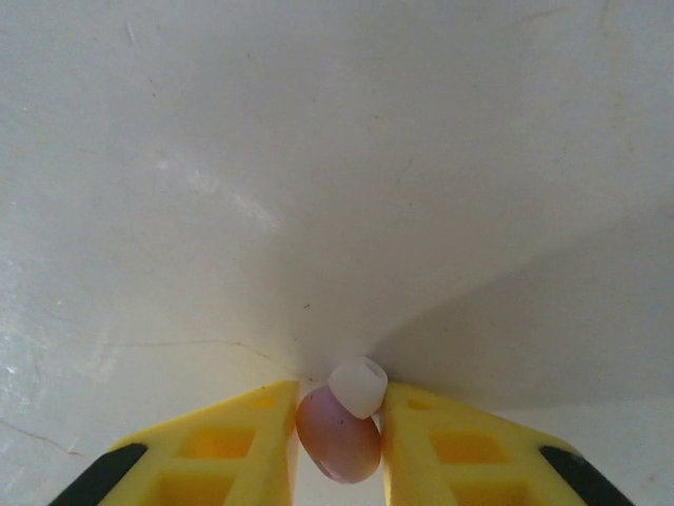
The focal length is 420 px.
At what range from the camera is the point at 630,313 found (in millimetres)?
74

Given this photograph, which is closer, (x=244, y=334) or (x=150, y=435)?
(x=150, y=435)

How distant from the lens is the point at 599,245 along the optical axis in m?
0.070

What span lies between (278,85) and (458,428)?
2.57 inches

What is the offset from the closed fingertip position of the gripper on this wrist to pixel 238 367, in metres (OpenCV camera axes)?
(-0.024, -0.007, 0.004)

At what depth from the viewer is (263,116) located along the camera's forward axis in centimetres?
7.1

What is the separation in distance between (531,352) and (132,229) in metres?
0.085

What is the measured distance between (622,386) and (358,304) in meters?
0.054

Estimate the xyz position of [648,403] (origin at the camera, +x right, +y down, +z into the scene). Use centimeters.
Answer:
(6.2, 3.0, 8.1)

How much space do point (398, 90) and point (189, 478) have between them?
0.215 feet

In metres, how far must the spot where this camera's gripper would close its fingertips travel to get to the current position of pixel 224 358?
0.029

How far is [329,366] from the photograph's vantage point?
92 mm

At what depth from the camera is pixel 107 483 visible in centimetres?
5.5

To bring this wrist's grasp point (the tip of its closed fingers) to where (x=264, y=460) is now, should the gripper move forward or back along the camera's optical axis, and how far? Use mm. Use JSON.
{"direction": "back", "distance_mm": 33}

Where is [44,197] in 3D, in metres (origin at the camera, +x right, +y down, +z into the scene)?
(-0.062, -0.012, 0.088)

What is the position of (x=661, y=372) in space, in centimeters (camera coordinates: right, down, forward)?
(6.2, 2.3, 7.8)

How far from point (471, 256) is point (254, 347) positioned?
5.1 cm

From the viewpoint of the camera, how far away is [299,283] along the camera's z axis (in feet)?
0.277

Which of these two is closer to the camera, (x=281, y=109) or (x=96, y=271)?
(x=281, y=109)

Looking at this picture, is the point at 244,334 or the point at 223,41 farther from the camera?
the point at 244,334

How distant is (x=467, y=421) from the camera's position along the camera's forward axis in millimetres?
72

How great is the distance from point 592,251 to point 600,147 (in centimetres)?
1.8

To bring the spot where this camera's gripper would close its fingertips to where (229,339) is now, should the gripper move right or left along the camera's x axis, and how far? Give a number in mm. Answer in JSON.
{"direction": "left", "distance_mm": 26}

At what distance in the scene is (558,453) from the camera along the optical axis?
0.062 meters

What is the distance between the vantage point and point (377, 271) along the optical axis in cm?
8.0
